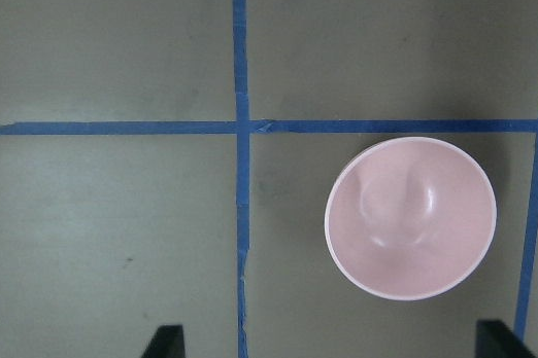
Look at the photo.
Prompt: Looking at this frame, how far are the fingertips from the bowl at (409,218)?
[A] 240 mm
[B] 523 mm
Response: [A]

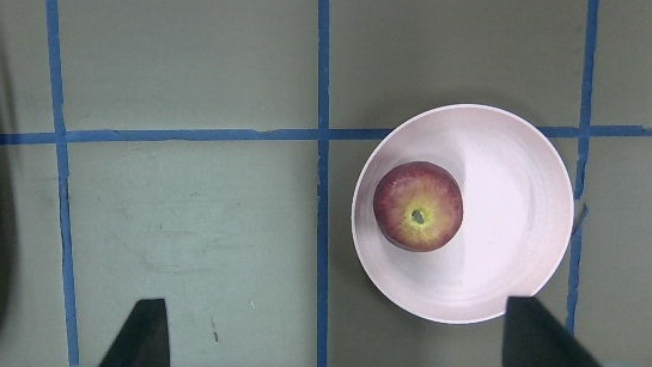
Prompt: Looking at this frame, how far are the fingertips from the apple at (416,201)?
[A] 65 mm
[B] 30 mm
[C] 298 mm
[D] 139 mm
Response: [C]

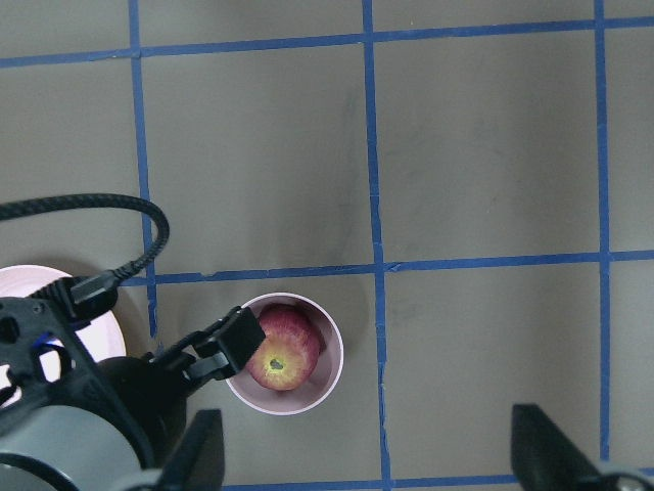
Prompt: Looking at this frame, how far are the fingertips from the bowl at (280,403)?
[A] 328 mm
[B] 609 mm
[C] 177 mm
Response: [A]

